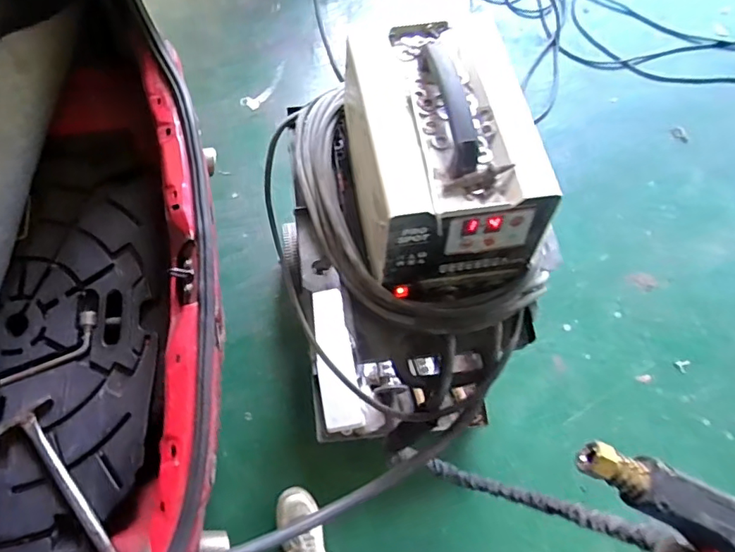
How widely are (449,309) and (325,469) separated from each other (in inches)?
29.24

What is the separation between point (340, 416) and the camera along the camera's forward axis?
48.32 inches

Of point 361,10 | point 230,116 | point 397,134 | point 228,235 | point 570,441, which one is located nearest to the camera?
point 397,134

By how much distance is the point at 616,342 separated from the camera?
4.916ft

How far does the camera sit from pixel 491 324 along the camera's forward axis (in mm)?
760

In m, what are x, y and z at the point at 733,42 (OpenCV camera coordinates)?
(1.489, -0.962, 2.363)

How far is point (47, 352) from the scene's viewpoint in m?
0.904

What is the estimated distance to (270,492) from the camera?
4.201ft

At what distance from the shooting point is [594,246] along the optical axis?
5.333 feet

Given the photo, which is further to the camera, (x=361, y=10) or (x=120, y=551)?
(x=361, y=10)

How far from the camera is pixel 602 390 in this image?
1421mm

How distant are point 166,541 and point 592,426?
1.104 m

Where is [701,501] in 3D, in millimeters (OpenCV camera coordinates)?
(235, 161, 403)

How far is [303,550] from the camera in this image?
1140 mm

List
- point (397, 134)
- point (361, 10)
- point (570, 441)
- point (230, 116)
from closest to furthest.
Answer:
point (397, 134) → point (570, 441) → point (230, 116) → point (361, 10)

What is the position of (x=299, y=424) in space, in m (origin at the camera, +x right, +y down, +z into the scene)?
(-0.178, 0.379, 1.327)

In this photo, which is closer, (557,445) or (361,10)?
(557,445)

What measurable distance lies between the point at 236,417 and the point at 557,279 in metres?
0.963

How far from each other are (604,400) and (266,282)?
95.1 cm

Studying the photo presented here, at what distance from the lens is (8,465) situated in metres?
0.818

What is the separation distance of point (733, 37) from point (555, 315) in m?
1.713

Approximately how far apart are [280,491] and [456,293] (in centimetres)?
79.4

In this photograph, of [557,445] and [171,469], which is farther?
[557,445]
